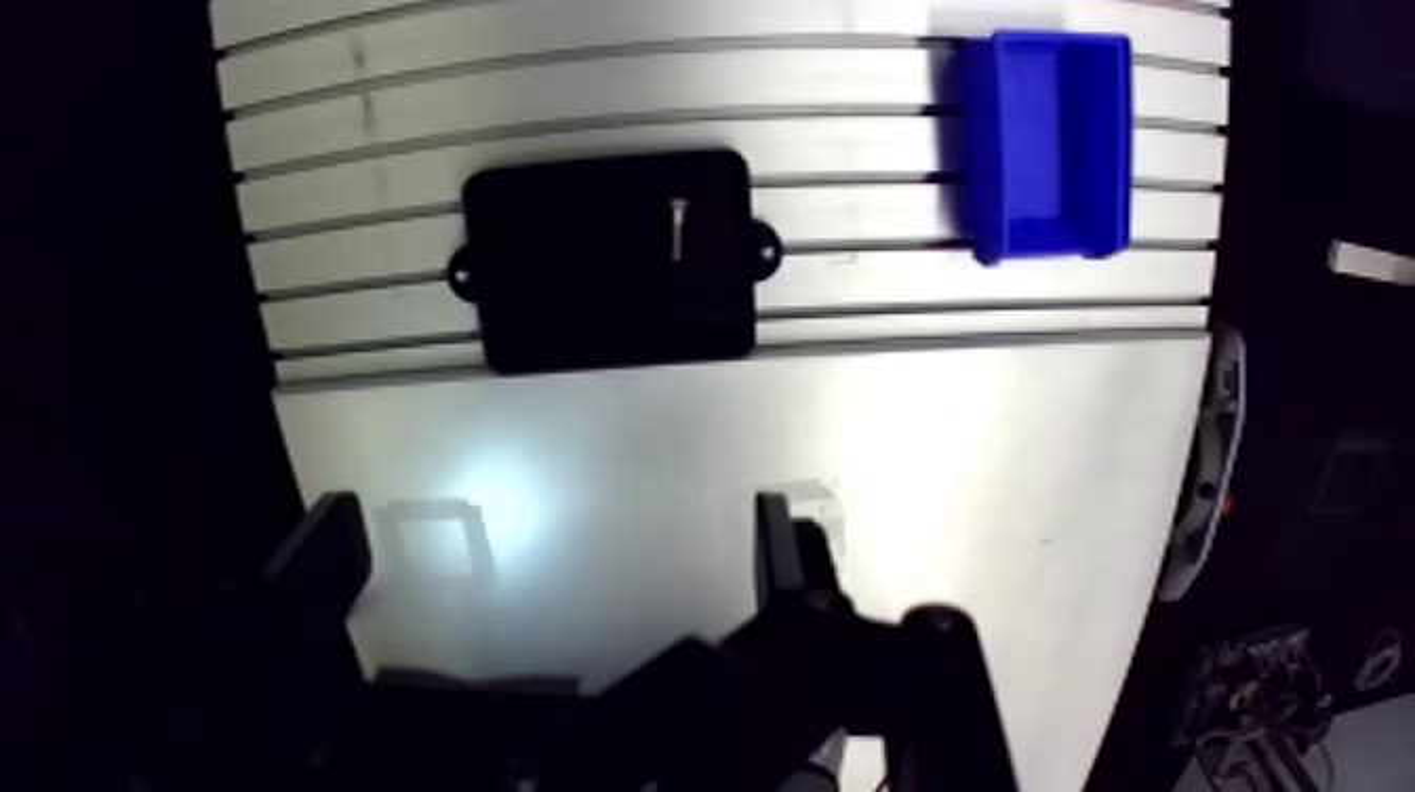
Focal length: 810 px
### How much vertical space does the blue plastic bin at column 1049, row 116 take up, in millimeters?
It stands 74 mm high.

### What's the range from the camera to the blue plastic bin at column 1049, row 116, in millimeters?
That's 530 mm.

